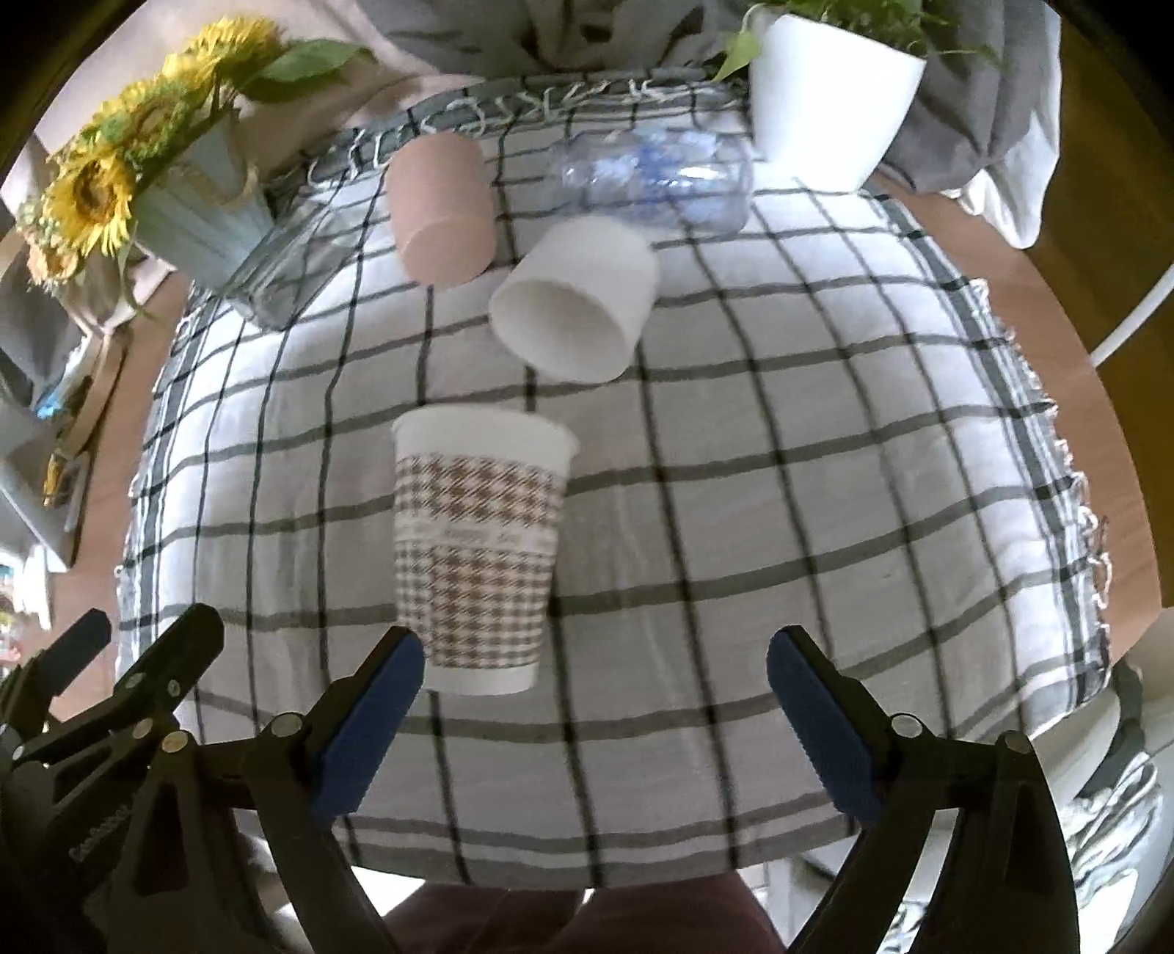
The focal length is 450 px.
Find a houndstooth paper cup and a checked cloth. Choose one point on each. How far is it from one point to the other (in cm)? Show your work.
Houndstooth paper cup: pixel (478, 475), depth ~ 13.8 cm
Checked cloth: pixel (825, 442), depth ~ 19.9 cm
Difference in the image plane ~ 15.1 cm
Depth difference = 19.9 - 13.8 = 6.1 cm
Total distance = sqrt(difference in the image plane**2 + depth difference**2) = sqrt(15.1**2 + 6.1**2) = 16.3 cm
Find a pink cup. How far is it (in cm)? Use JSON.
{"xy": [438, 183], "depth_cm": 20.6}
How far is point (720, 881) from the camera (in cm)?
14.2
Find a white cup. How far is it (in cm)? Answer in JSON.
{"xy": [572, 310], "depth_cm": 17.4}
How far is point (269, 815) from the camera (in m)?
0.042
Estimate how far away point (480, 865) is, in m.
0.149
